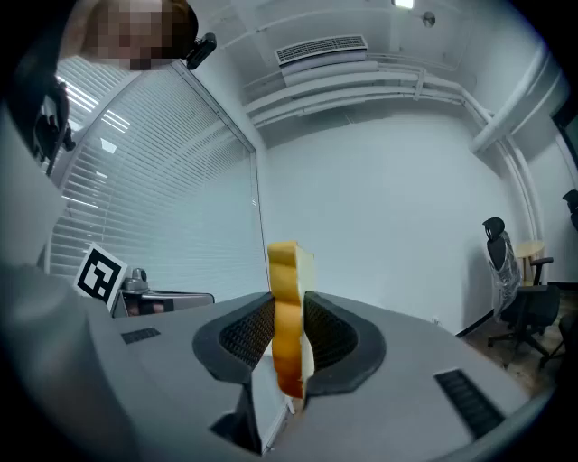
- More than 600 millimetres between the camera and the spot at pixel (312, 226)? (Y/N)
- Y.
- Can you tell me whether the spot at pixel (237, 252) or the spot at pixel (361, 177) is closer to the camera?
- The spot at pixel (237, 252).
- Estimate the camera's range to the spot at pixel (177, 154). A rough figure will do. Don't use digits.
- Five hundred nineteen millimetres.
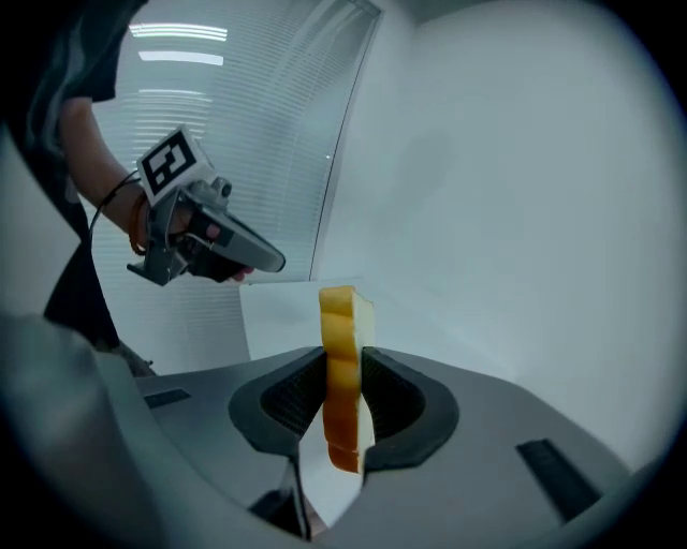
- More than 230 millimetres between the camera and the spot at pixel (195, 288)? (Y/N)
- Y.
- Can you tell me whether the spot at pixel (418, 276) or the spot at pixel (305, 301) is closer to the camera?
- The spot at pixel (305, 301).
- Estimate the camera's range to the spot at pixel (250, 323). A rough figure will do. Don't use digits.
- Three hundred seventy-four millimetres.
